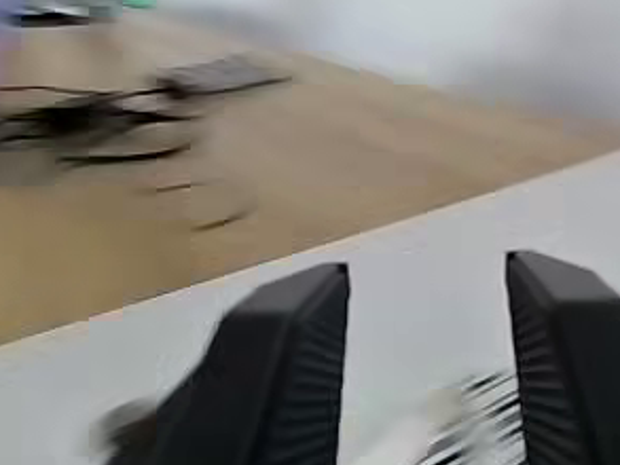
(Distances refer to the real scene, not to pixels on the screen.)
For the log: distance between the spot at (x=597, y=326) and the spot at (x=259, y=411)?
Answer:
Roughly 3.7 cm.
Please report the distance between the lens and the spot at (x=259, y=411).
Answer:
Roughly 6.4 cm.
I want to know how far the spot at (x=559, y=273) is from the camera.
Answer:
Roughly 8.1 cm.
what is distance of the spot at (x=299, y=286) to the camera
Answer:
Roughly 8.4 cm.
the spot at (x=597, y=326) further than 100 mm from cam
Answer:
Nope.
